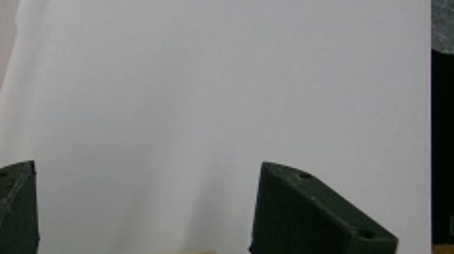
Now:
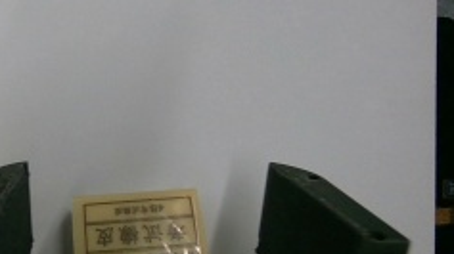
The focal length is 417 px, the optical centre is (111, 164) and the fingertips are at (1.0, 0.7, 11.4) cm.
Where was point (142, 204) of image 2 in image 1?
out of view
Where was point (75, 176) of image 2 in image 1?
[109, 237]
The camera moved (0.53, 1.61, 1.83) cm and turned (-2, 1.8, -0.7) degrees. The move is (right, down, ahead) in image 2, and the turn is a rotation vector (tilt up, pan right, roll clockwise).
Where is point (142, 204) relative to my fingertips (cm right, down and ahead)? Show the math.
In image 1: out of view, so can't triangulate
Depth ≈ 10.8 cm
Right of the camera = (x − centre x) × depth / focal length = (142 − 111) × 10.8 / 417 = 0.8 cm
Down from the camera = (y − centre y) × depth / focal length = (204 − 164) × 10.8 / 417 = 1.0 cm
Offset = (right, down, depth) − fingertips = (0.8, 1.0, 10.8) − (1.0, 0.7, 11.4) = (-0.2, 0.3, -0.6) cm
Would closing now pinch that exact spot? yes
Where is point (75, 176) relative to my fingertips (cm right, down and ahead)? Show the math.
In image 1: (109, 237)
Lens distortion: small
With the camera's turn undone = (109, 237) rotated by (2, -1.8, 0.7) degrees = (95, 222)
Parallax in y = 222 − 176 = 46 px
Pixels from centre = 222 − 164 = 58 px
Depth = (focal length × move down − pixels from centre × move ahead) / parallax = (417 × 1.61 − 58 × 1.83) / 46 = (671.37 − 106.14) / 46 = 565.23 / 46 = 12.3 cm
Right of the camera = (x − centre x) × depth / focal length = (75 − 111) × 12.3 / 417 = -1.1 cm
Down from the camera = (y − centre y) × depth / focal length = (176 − 164) × 12.3 / 417 = 0.4 cm
Offset = (right, down, depth) − fingertips = (-1.1, 0.4, 12.3) − (1.0, 0.7, 11.4) = (-2.1, -0.3, 0.9) cm
Would closing now pinch that exact spot? maybe
